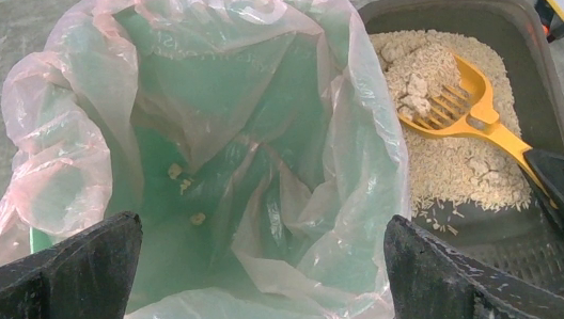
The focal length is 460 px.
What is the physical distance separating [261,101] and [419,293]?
0.918ft

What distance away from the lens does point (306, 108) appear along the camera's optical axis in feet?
1.20

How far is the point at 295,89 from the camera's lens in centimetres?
35.6

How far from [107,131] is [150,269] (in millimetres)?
99

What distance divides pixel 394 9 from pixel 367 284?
358 millimetres

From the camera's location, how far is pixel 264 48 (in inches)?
12.53

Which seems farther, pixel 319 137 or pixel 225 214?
pixel 225 214

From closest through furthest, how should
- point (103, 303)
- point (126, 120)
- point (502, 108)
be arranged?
point (103, 303), point (126, 120), point (502, 108)

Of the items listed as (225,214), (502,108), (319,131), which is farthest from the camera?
(502,108)

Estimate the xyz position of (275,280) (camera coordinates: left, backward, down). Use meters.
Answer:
(0.005, -0.332, 0.087)

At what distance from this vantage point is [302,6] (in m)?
0.30

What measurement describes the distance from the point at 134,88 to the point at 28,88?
0.07m

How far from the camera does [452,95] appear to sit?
1.739ft

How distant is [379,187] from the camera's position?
0.28 m

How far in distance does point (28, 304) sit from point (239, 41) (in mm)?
250

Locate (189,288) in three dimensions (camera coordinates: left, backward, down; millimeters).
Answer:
(73, -364, 103)

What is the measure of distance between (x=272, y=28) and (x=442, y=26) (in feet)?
1.16

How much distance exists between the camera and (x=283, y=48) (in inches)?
12.54

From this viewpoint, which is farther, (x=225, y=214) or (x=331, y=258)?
(x=225, y=214)

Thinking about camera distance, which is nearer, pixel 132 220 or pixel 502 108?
pixel 132 220

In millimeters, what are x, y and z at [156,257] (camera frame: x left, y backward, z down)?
(97, -353, 76)

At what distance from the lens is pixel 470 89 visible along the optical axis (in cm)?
51.7

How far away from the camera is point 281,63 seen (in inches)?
13.09
